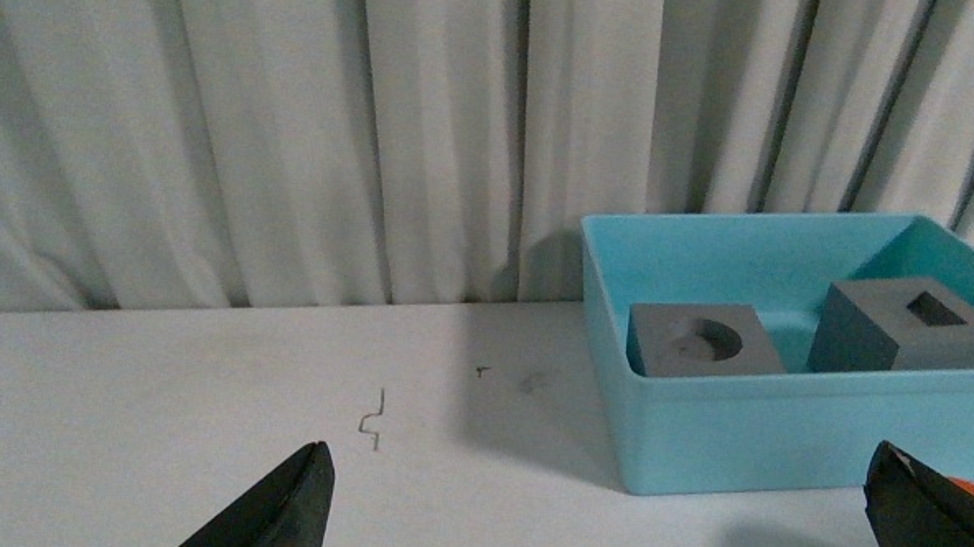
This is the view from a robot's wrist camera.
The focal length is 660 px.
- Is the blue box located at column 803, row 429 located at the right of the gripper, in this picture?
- yes
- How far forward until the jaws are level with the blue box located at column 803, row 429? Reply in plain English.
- Around 23.2cm to go.
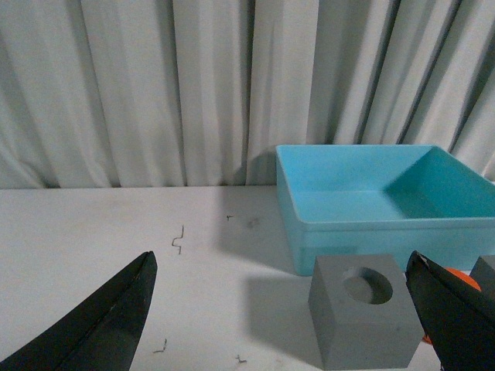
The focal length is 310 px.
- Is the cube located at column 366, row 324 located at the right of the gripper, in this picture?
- yes
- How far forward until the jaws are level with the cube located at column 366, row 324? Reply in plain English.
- Around 10.1cm to go.
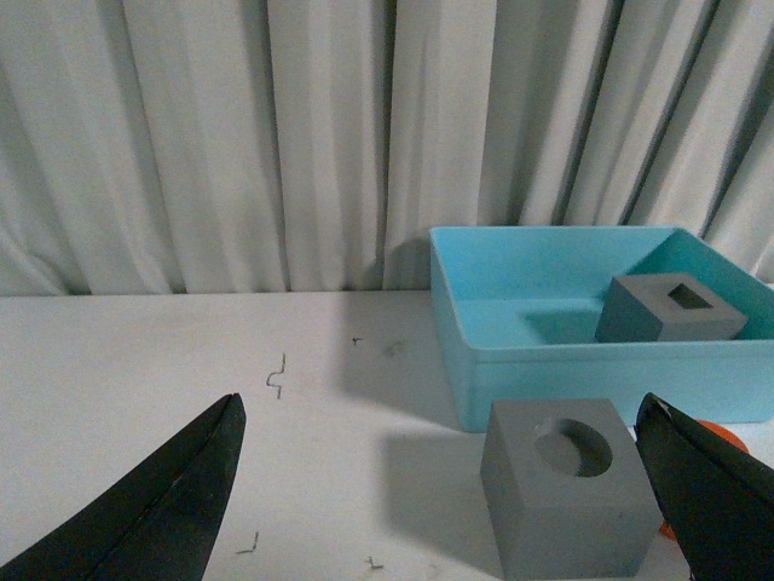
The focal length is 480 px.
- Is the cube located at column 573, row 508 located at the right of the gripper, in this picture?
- yes
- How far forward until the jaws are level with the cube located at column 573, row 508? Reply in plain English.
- Around 10.1cm to go.
